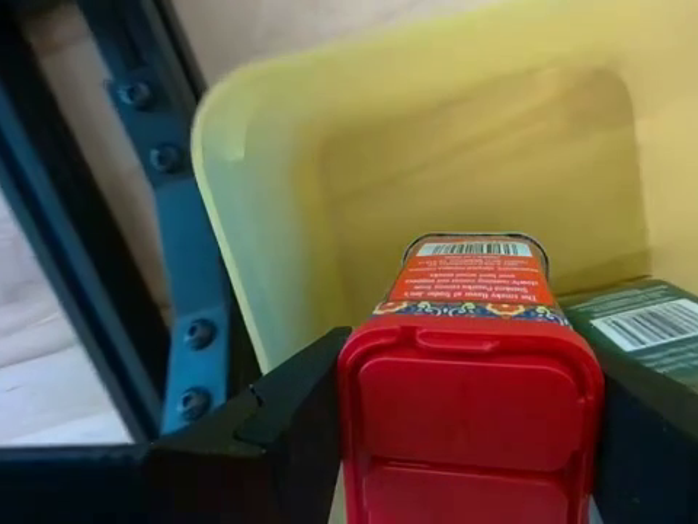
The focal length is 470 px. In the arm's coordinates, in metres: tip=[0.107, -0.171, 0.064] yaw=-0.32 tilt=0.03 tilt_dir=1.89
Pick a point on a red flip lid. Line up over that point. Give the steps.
Red flip lid: at (471, 405)
Spot straight below the gripper: (454, 348)
Offset right in the image: about 0.000 m
Offset up in the image: about 0.006 m (measured in the arm's xy plane; from this camera angle, the point appears below the landing spot)
Image right, in the arm's axes = (cos(yaw), sin(yaw)) = (cos(-0.32), sin(-0.32)) = (0.949, -0.315)
Image up, in the arm's axes = (-sin(yaw), cos(yaw)) = (0.315, 0.949)
Move = offset right * image right + offset up * image up = 0.000 * (0.949, -0.315) + 0.006 * (0.315, 0.949) = (0.002, 0.006) m
Goal = tip + move = (0.107, -0.171) + (0.002, 0.006) = (0.109, -0.165) m
Distance to move = sqrt(0.002^2 + 0.006^2) = 0.006 m
Lined up before moving (within 0.02 m)? 0.006 < 0.02, so yes
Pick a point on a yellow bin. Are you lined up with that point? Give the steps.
Yellow bin: at (422, 101)
Spot straight below the gripper: (454, 348)
Offset right in the image: about -0.008 m
Offset up in the image: about 0.055 m
Image right, in the arm's axes = (cos(yaw), sin(yaw)) = (cos(-0.32), sin(-0.32)) = (0.949, -0.315)
Image up, in the arm's axes = (-sin(yaw), cos(yaw)) = (0.315, 0.949)
Move = offset right * image right + offset up * image up = -0.008 * (0.949, -0.315) + 0.055 * (0.315, 0.949) = (0.010, 0.055) m
Goal = tip + move = (0.107, -0.171) + (0.010, 0.055) = (0.117, -0.116) m
Distance to move = sqrt(0.010^2 + 0.055^2) = 0.056 m
Lined up (within 0.02 m)? 0.056 >= 0.02, so no
